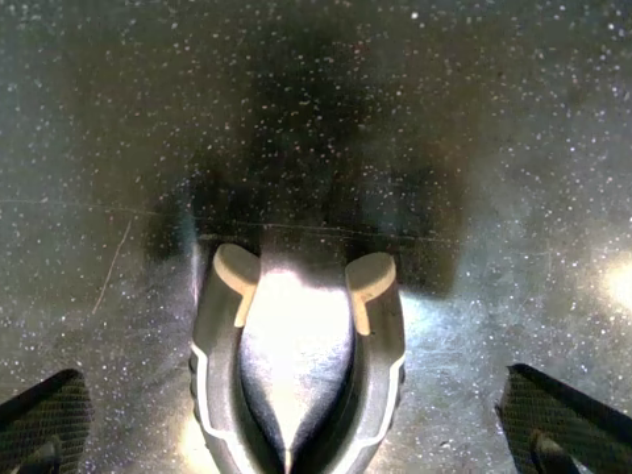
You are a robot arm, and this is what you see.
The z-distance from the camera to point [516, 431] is 91 millimetres.
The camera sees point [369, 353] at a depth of 107 millimetres.
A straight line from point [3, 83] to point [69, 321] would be 64 millimetres long.
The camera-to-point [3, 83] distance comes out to 93 millimetres.
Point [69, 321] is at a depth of 116 millimetres.
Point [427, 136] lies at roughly 105 millimetres from the camera.
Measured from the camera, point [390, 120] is 103 millimetres away.
